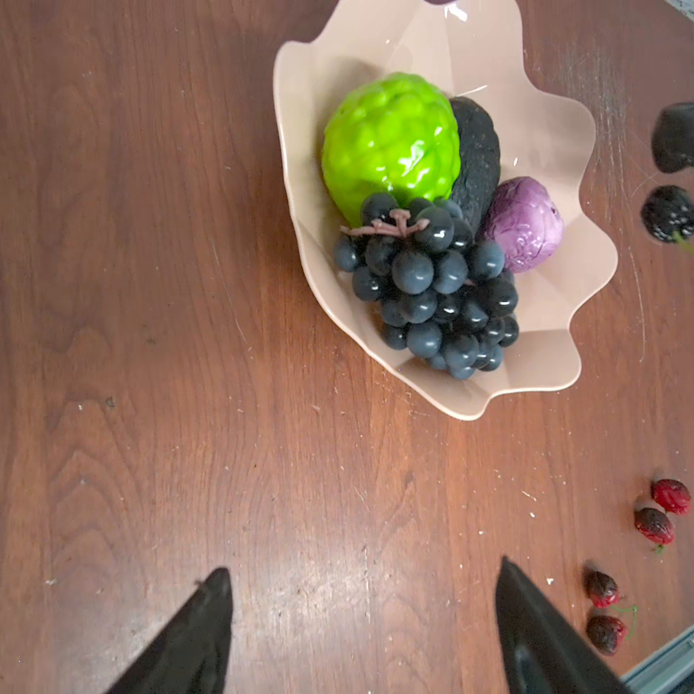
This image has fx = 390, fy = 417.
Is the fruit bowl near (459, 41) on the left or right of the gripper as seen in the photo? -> right
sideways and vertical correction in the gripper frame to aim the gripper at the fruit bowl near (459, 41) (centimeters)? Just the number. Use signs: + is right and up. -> (6.8, 15.0)
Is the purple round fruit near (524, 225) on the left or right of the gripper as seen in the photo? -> right
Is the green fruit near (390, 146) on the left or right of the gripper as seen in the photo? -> right
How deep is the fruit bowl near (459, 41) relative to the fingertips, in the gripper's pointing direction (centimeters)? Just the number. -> 27.4
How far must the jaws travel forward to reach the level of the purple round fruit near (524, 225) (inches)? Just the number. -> 7.7
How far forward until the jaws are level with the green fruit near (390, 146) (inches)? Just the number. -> 5.9
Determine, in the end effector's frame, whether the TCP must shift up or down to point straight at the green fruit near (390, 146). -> up
